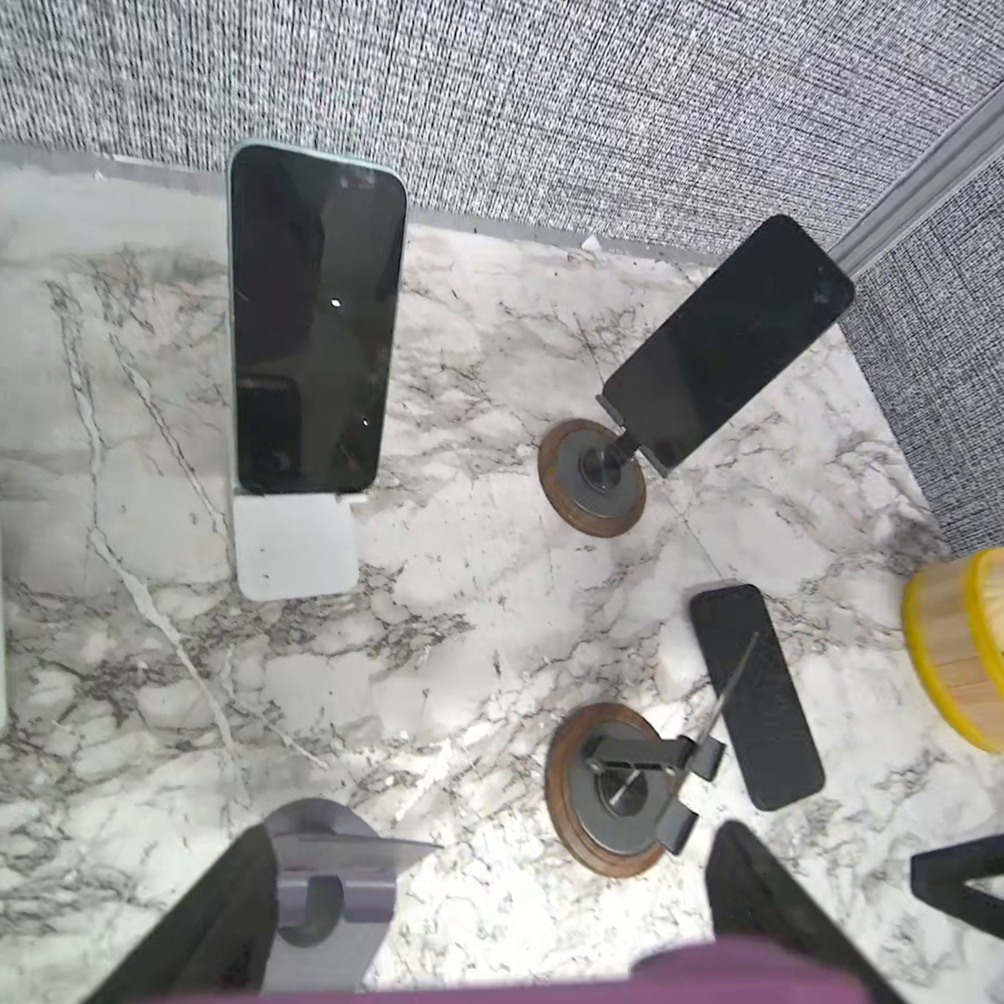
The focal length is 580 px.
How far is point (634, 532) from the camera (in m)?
0.439
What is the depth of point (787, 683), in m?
0.429
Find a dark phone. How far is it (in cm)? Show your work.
Location: (316, 212)
Endpoints: (233, 319), (393, 319)
Span in the image = 393 - 233 = 160 px
Actual span ≈ 6.8 cm
Depth = focal length · actual span / span in the image = 580 · 6.8 / 160 = 24.6 cm
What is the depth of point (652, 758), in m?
0.301
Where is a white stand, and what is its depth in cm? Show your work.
Location: (293, 531)
Endpoints: (234, 547), (355, 547)
Span in the image = 355 - 234 = 121 px
Actual span ≈ 6.6 cm
Depth = focal length · actual span / span in the image = 580 · 6.6 / 121 = 31.6 cm
